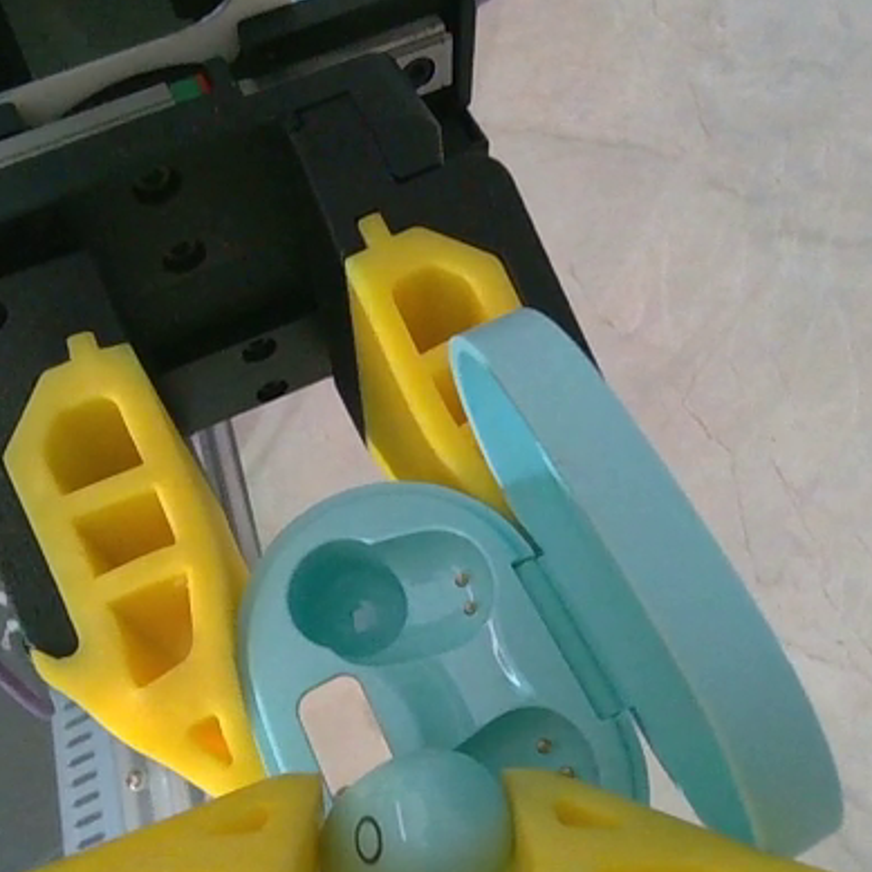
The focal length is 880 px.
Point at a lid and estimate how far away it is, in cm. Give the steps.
Location: (521, 362)
Endpoints: (482, 328), (810, 845)
Apparent span = √((810 − 482)² + (845 − 328)²) = 612 px
True span ≈ 6.0 cm
Distance from the camera = focal length × true span / apparent span = 880 × 6.0 / 612 = 8.6 cm
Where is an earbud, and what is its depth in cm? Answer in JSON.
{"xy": [415, 843], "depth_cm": 8.0}
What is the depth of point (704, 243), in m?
0.434
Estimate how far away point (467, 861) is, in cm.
7.9
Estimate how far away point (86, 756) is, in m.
0.473
